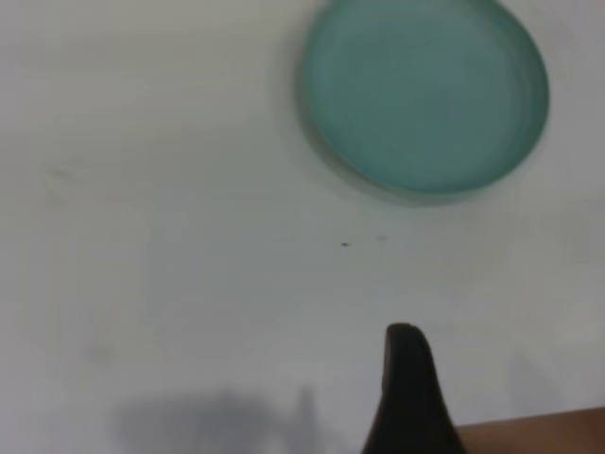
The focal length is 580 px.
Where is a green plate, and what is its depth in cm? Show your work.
Location: (427, 90)
Edges: (306, 96), (548, 96)
Span in pixels = 548 - 306 = 242 px
True span ≈ 19.4 cm
Depth = focal length × true span / span in pixels = 580 × 19.4 / 242 = 46.5 cm
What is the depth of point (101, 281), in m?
0.399
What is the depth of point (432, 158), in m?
0.454
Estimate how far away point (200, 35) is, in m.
0.463
